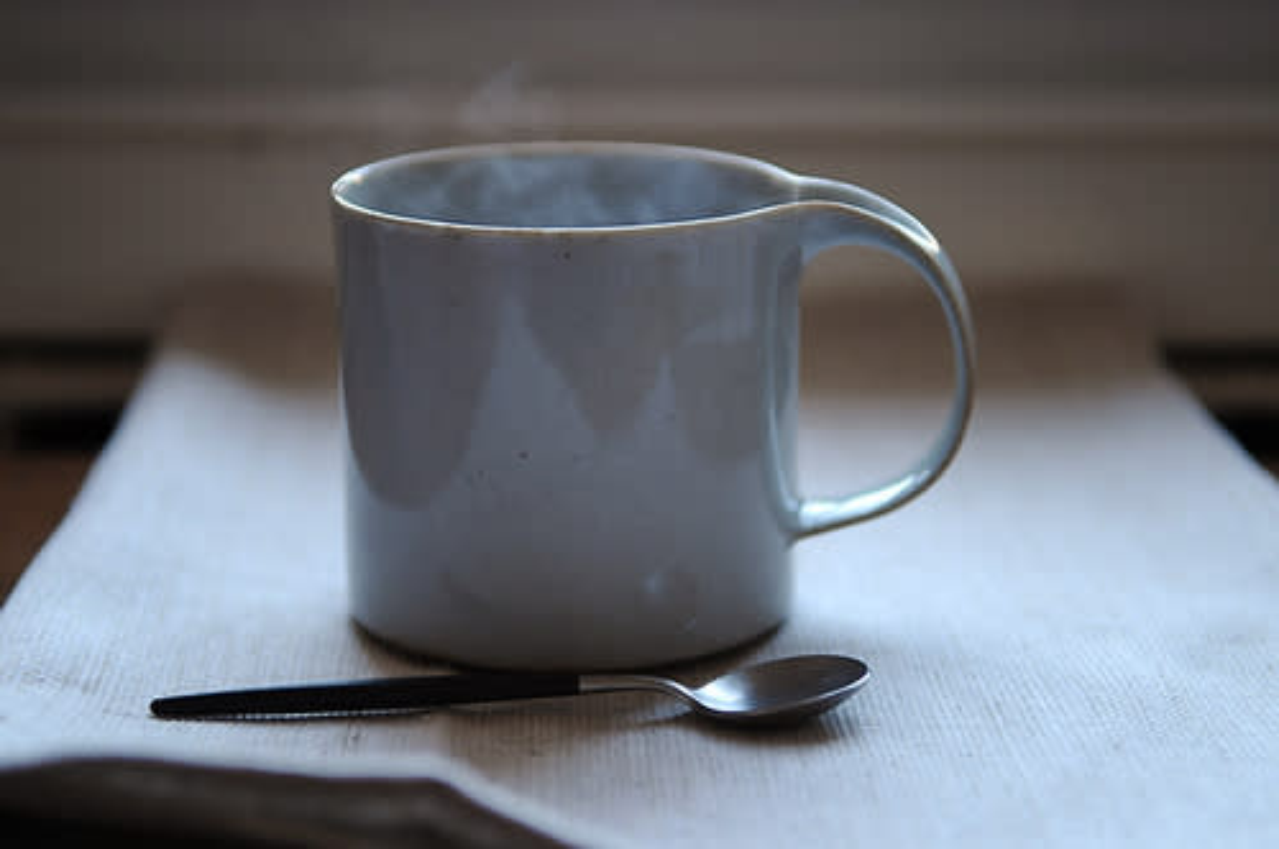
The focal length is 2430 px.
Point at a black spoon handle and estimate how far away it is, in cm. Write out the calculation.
Location: (372, 694)
Endpoints: (152, 709), (576, 684)
Apparent span = sqrt((576 - 152)**2 + (709 - 684)**2) = 425 px
Physical span ~ 7.6 cm
Distance = focal length * physical span / apparent span = 2430 * 7.6 / 425 = 43.5 cm
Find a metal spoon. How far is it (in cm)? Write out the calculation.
Location: (428, 691)
Endpoints: (152, 701), (868, 676)
Apparent span = sqrt((868 - 152)**2 + (701 - 676)**2) = 716 px
Physical span ~ 12.8 cm
Distance = focal length * physical span / apparent span = 2430 * 12.8 / 716 = 43.4 cm
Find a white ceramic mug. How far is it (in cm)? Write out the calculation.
Location: (589, 395)
Endpoints: (354, 584), (860, 190)
Apparent span = sqrt((860 - 354)**2 + (584 - 190)**2) = 641 px
Physical span ~ 11.7 cm
Distance = focal length * physical span / apparent span = 2430 * 11.7 / 641 = 44.4 cm
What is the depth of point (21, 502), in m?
0.576
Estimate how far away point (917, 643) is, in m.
0.470
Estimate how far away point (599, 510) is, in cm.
43.6
